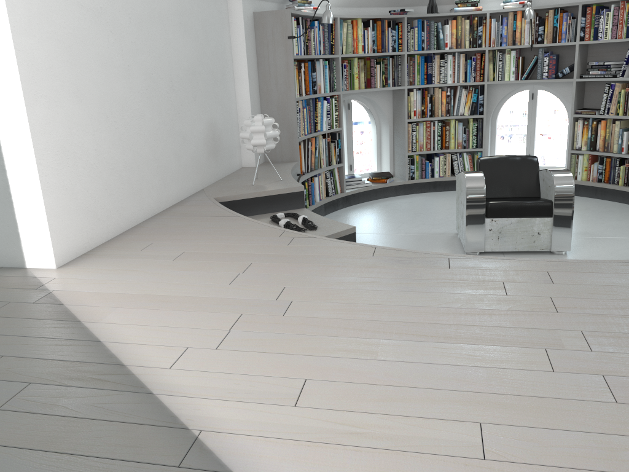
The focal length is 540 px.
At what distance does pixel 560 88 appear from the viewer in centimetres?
629

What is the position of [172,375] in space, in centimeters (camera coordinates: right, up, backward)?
(-42, -46, -162)

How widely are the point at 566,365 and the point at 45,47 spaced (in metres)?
2.49

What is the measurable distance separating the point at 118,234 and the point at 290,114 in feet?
7.92

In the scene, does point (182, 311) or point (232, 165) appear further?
point (232, 165)

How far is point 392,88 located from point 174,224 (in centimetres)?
374

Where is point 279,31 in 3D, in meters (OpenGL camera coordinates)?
(-0.32, 1.69, -4.89)

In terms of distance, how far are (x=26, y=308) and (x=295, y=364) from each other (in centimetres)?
120

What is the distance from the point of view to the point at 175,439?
1.34 meters

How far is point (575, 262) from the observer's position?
232 cm

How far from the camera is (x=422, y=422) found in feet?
4.43

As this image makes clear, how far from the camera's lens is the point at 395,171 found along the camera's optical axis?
6.80m

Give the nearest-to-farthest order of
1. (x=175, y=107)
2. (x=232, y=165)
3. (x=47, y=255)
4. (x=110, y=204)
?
(x=47, y=255)
(x=110, y=204)
(x=175, y=107)
(x=232, y=165)

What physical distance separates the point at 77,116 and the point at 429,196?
14.8ft

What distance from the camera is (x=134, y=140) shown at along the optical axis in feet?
10.7

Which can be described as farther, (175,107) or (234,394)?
(175,107)

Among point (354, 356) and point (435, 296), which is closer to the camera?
point (354, 356)

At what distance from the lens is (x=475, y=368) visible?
62.0 inches

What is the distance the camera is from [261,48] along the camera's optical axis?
196 inches

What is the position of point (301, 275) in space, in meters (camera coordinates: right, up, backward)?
(-0.05, -0.24, -2.35)

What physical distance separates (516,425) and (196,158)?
3.23 metres

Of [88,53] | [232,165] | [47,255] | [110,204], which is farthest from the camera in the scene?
[232,165]

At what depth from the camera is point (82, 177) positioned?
109 inches
